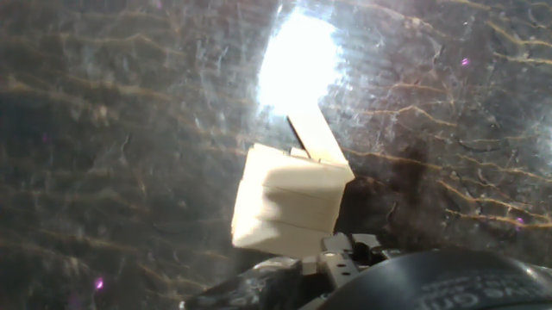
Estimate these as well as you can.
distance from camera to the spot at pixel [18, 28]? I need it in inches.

14.2 in

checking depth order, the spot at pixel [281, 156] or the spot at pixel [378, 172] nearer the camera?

the spot at pixel [281, 156]

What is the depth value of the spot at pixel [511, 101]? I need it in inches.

13.9 in

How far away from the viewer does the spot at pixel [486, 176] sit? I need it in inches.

14.2 in

